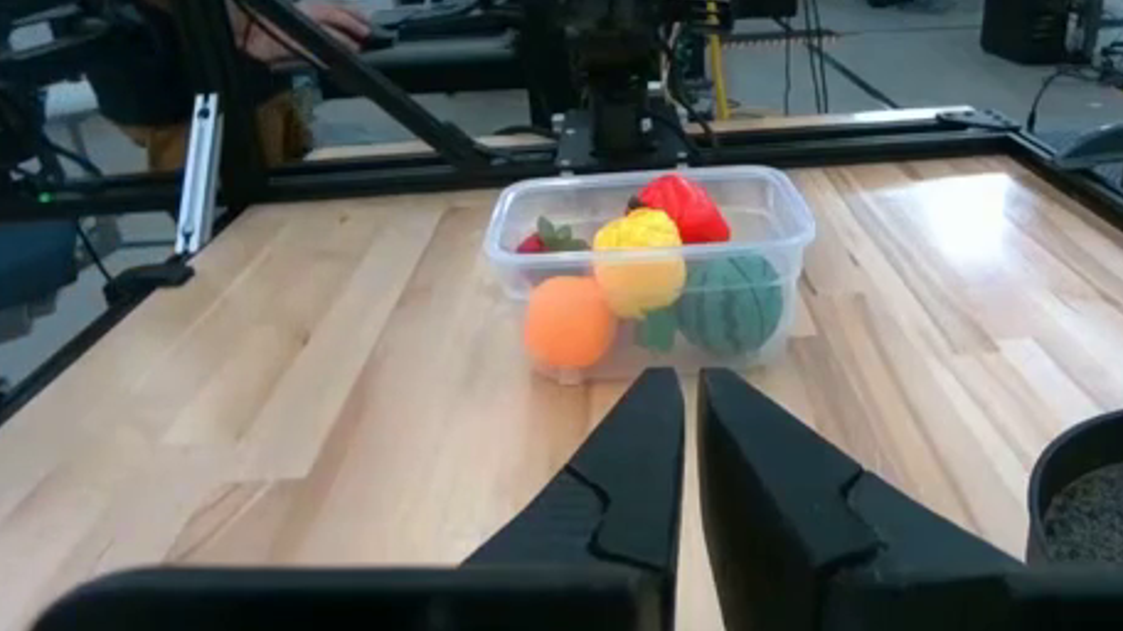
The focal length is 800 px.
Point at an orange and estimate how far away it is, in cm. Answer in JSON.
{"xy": [570, 321], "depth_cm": 41.8}
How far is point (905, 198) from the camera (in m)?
0.665
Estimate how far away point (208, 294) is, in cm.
58.5
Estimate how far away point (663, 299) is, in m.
0.409
